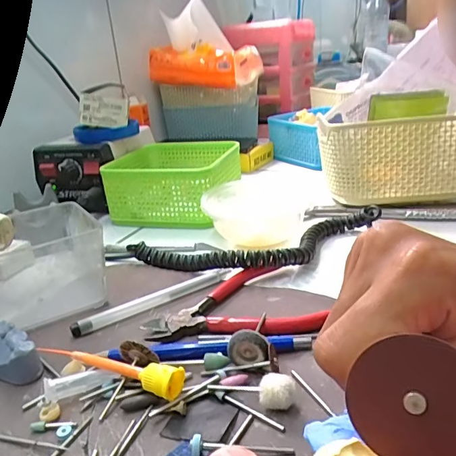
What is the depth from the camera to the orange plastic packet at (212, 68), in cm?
71.5
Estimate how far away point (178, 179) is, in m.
0.488
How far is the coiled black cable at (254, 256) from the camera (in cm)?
37.6
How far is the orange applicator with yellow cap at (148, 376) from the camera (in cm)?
24.6
